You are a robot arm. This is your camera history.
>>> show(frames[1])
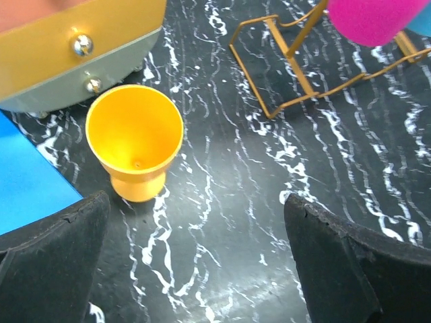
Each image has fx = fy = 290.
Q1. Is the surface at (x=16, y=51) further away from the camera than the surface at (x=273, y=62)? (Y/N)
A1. N

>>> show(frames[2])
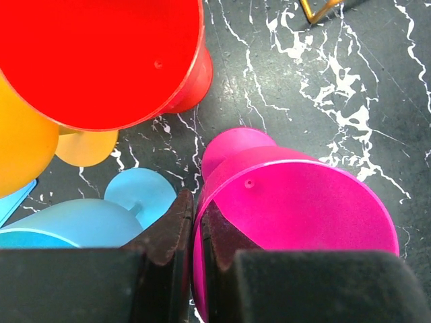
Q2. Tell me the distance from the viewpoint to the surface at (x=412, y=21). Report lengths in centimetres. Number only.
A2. 25

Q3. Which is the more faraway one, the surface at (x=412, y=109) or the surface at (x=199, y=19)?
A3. surface at (x=412, y=109)

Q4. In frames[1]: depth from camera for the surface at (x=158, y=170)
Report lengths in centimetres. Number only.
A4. 26

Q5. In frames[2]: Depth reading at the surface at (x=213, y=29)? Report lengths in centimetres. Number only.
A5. 26

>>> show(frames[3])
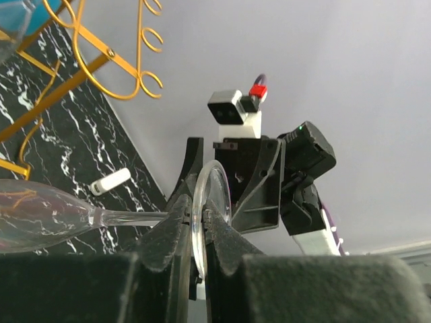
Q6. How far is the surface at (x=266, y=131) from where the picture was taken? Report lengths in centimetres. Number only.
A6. 73

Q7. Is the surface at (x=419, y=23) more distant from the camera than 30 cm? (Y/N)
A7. Y

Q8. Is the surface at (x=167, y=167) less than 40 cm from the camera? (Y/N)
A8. N

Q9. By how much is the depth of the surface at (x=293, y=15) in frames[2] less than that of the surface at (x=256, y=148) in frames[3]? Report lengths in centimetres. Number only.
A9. 10

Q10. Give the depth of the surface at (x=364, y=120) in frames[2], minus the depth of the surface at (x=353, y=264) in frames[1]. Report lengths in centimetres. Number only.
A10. 18

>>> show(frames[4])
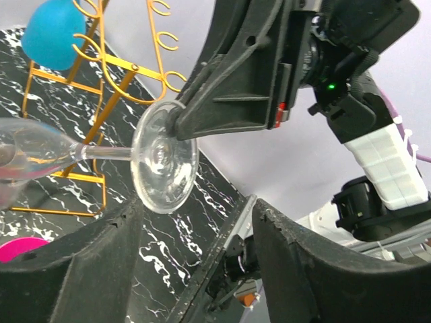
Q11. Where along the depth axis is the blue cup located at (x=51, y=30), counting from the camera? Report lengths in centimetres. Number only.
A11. 42

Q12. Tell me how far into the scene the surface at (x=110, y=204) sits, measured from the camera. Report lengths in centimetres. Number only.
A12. 60

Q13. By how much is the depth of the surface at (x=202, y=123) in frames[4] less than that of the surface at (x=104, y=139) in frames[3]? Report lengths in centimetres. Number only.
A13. 52

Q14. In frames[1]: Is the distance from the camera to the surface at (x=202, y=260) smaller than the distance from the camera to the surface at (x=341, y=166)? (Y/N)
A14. Y

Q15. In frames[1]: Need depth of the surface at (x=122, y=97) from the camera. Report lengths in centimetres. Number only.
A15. 28

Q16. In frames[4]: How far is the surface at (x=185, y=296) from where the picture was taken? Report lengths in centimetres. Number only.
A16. 62

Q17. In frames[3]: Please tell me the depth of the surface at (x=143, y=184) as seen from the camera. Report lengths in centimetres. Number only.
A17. 79

